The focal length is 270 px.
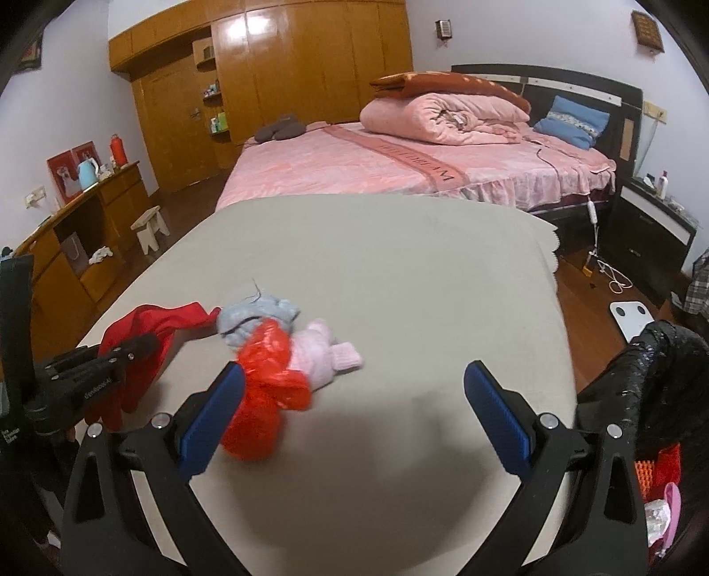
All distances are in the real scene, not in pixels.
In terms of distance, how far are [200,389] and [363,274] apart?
0.616 ft

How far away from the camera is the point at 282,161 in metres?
0.944

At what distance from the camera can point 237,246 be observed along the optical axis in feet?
1.152

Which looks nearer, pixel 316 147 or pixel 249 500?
pixel 249 500

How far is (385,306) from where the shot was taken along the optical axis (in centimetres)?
23.6

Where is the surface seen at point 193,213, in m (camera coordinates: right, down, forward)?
(-1.473, -0.705, 2.089)

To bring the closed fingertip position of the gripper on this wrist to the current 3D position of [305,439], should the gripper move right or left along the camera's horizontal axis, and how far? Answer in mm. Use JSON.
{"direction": "left", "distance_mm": 33}

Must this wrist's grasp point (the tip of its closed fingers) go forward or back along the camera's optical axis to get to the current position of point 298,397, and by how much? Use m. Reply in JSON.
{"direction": "forward", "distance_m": 0.021}

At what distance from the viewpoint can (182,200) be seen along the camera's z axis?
2525 millimetres

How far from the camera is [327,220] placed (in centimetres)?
36.6

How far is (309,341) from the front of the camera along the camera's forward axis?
0.165 meters

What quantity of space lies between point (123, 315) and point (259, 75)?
10.078 feet

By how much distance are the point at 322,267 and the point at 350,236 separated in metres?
0.065

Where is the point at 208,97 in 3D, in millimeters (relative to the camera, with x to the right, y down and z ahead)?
(-1676, -2212, 2173)

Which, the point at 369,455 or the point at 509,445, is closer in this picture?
the point at 509,445

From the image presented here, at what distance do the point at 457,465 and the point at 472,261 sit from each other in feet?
0.679

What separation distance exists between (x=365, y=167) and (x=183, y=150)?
3270mm

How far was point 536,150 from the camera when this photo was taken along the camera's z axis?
932 millimetres

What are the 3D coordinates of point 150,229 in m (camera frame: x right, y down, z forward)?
(-1.467, -0.439, 1.499)

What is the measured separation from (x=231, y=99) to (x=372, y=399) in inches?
127.35

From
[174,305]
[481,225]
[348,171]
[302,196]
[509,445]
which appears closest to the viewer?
[509,445]

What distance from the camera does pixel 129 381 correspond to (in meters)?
0.154

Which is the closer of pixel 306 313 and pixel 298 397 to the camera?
pixel 298 397

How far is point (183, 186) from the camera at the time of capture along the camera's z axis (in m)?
2.941

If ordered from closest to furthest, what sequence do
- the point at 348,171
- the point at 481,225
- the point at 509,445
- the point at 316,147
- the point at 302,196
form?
the point at 509,445
the point at 481,225
the point at 302,196
the point at 348,171
the point at 316,147

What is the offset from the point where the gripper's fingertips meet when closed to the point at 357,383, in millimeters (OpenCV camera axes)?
(1, 28, 53)

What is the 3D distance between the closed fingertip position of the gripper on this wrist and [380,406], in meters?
0.056
